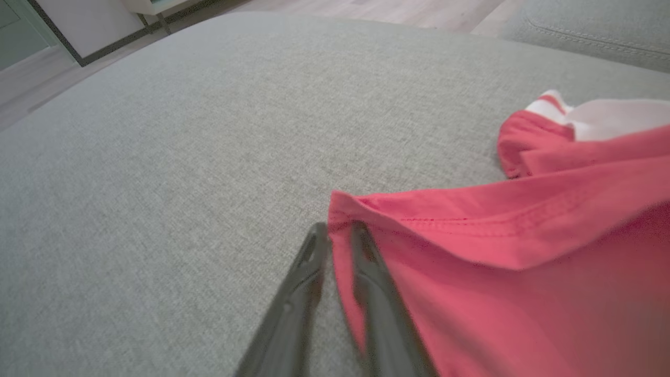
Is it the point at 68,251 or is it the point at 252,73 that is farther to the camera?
the point at 252,73

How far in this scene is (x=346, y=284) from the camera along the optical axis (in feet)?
0.299

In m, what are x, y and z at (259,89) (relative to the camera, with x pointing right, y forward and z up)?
(-0.056, 0.190, 0.089)

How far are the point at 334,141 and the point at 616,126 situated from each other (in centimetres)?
12.0

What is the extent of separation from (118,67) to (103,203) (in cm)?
24.6

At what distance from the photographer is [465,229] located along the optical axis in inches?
3.68

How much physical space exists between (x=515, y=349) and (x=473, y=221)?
0.140ft

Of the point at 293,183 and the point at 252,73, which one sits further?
the point at 252,73

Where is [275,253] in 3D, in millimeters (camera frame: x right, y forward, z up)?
(-25, 106, -18)

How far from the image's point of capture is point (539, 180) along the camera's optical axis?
0.091 m

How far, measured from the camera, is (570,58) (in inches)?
6.73

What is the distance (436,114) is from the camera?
0.460ft

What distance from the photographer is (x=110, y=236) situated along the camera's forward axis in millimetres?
132

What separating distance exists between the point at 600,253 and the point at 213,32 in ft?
1.356

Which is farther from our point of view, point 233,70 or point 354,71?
point 233,70

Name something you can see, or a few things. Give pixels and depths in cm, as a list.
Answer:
- garment (497, 262): 8.4 cm

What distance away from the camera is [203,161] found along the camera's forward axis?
0.150 meters

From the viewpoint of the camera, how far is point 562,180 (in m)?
0.087
